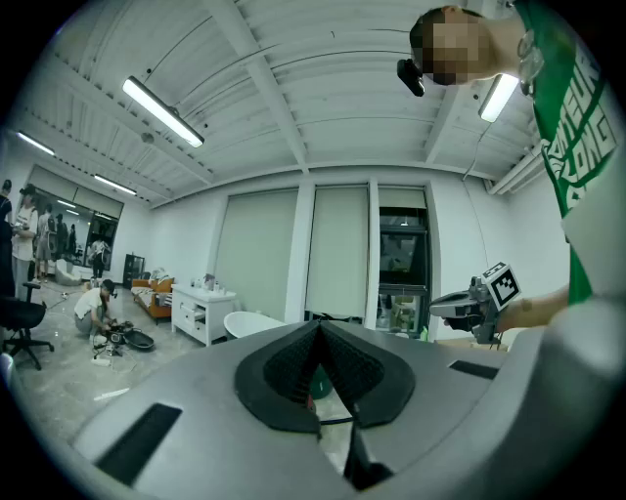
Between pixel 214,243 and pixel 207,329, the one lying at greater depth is pixel 214,243.
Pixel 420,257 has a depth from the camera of 1.81 metres.
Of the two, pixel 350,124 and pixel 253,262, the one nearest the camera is pixel 350,124.
